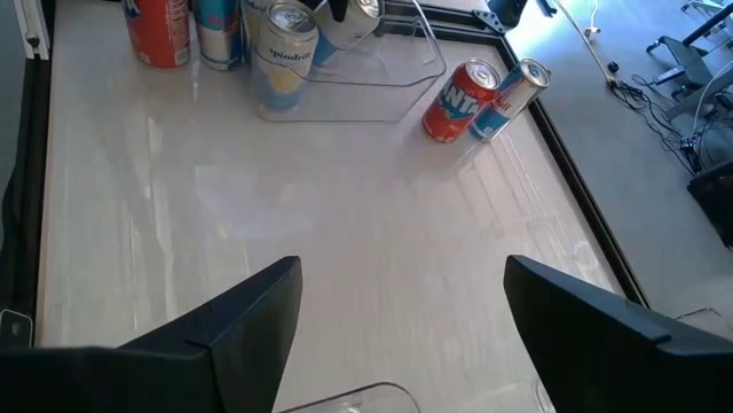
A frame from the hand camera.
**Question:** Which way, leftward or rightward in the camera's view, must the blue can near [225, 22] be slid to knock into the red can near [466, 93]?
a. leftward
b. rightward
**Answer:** b. rightward

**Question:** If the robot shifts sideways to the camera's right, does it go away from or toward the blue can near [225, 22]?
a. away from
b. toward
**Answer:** a. away from

